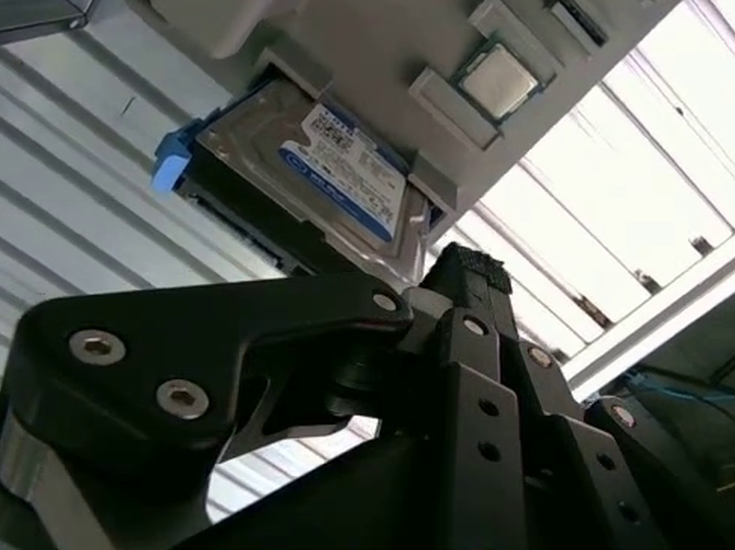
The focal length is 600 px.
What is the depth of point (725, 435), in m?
1.49
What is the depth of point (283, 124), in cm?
25.7
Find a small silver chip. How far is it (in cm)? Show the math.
Location: (498, 80)
Endpoints: (475, 59), (521, 105)
Span in the image = √((521 − 475)² + (105 − 59)²) = 65 px
Physical span ≈ 3.4 cm
Distance = focal length × physical span / span in the image = 600 × 3.4 / 65 = 31.4 cm
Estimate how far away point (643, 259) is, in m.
0.39
